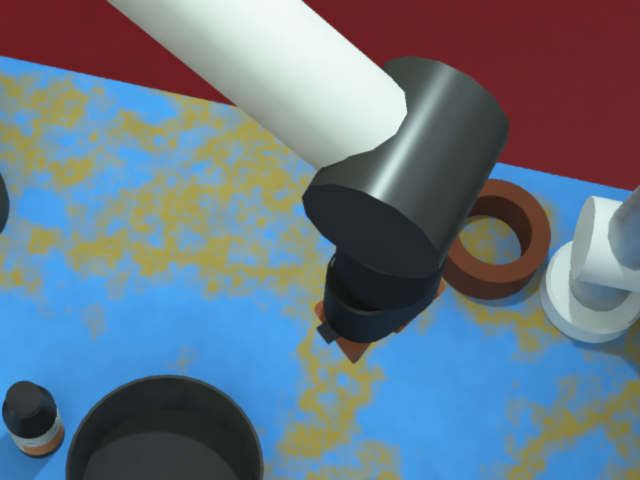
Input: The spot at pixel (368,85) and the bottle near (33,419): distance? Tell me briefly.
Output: Around 53.1 centimeters, point to point.
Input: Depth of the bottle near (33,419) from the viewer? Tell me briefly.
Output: Somewhere near 107.1 centimeters.
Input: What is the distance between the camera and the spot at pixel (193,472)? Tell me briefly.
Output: I'd say 116.4 centimeters.
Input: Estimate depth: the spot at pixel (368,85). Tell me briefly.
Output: The spot at pixel (368,85) sits about 68.5 centimeters away.
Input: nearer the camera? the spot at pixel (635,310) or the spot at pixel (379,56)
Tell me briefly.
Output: Looks like the spot at pixel (635,310).
